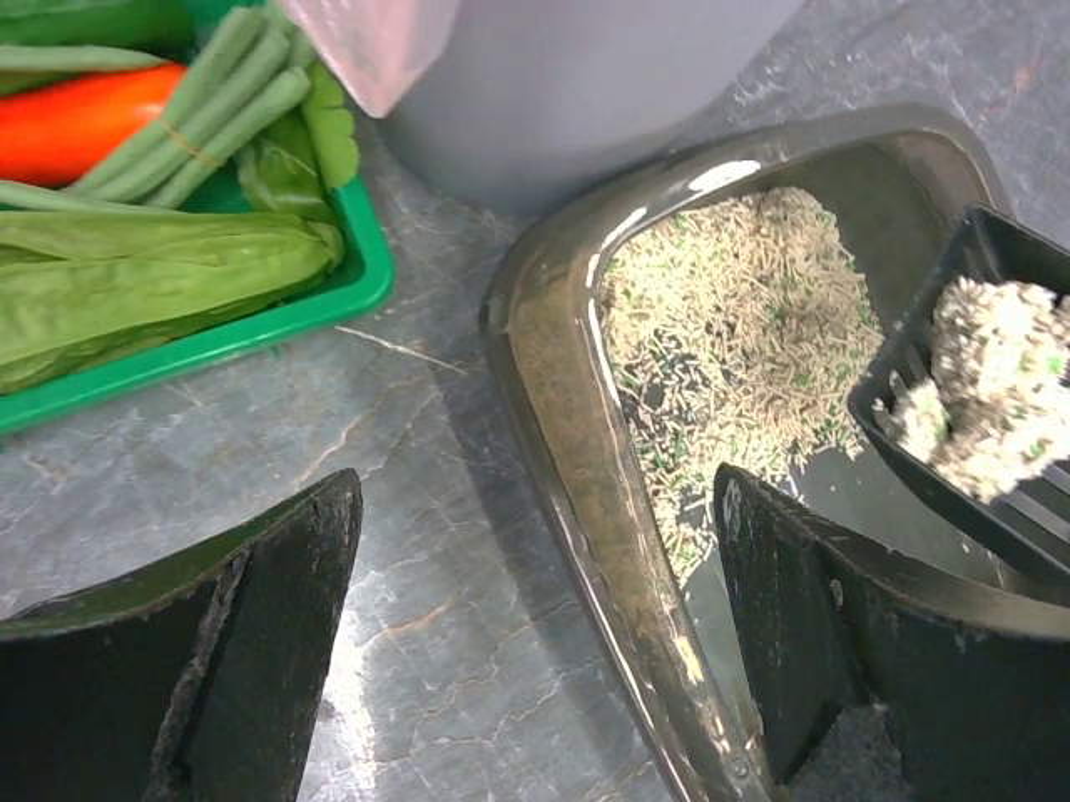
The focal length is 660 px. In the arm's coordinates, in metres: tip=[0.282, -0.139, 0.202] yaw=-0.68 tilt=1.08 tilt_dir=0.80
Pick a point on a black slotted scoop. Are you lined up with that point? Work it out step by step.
Black slotted scoop: at (1024, 527)
Going straight down, the gripper lands at: (476, 514)
Gap right in the picture ~ 0.160 m
Gap up in the picture ~ -0.010 m
Picture right, in the arm's axes = (cos(yaw), sin(yaw)) = (cos(-0.68), sin(-0.68)) = (0.778, -0.629)
Picture up, in the arm's axes = (-sin(yaw), cos(yaw)) = (0.629, 0.778)
Move = gap right * picture right + gap up * picture up = 0.160 * (0.778, -0.629) + (-0.010) * (0.629, 0.778) = (0.118, -0.108) m
New position = tip + move = (0.282, -0.139) + (0.118, -0.108) = (0.400, -0.247) m
Length of the move = sqrt(0.118**2 + (-0.108)**2) = 0.160 m
Lined up (within 0.02 m)? 0.160 >= 0.02, so no
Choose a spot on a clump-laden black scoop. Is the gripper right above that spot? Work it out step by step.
Clump-laden black scoop: at (960, 401)
Going straight down, the gripper lands at: (476, 514)
Gap right in the picture ~ 0.140 m
Gap up in the picture ~ 0.029 m
Picture right, in the arm's axes = (cos(yaw), sin(yaw)) = (cos(-0.68), sin(-0.68)) = (0.778, -0.629)
Picture up, in the arm's axes = (-sin(yaw), cos(yaw)) = (0.629, 0.778)
Move = gap right * picture right + gap up * picture up = 0.140 * (0.778, -0.629) + 0.029 * (0.629, 0.778) = (0.127, -0.065) m
New position = tip + move = (0.282, -0.139) + (0.127, -0.065) = (0.409, -0.204) m
Length of the move = sqrt(0.127**2 + (-0.065)**2) = 0.143 m
Lined up (within 0.02 m)? 0.143 >= 0.02, so no
